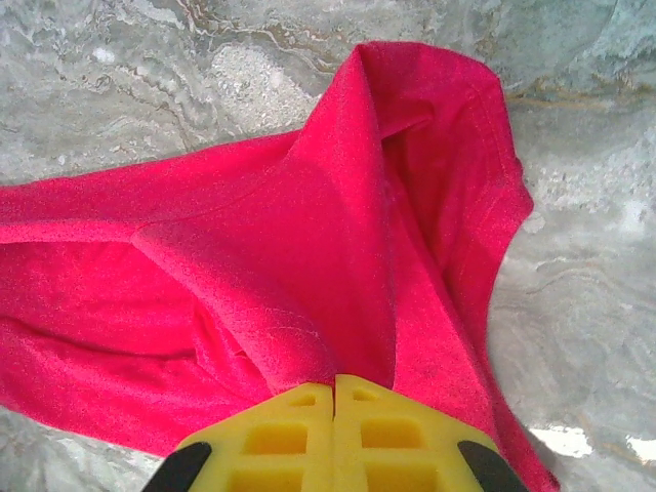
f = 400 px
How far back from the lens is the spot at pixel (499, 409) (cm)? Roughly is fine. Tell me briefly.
Its depth is about 22 cm.

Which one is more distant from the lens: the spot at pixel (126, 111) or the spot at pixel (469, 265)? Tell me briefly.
The spot at pixel (126, 111), I'd say.

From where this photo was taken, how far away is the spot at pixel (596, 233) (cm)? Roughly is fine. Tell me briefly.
The camera is 21 cm from the spot at pixel (596, 233).

